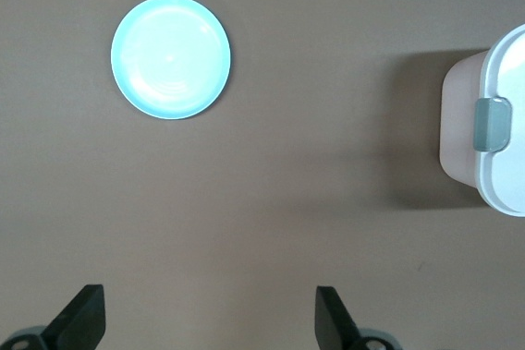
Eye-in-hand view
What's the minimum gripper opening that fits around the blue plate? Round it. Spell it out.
Nineteen centimetres.
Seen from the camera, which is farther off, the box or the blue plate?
The blue plate.
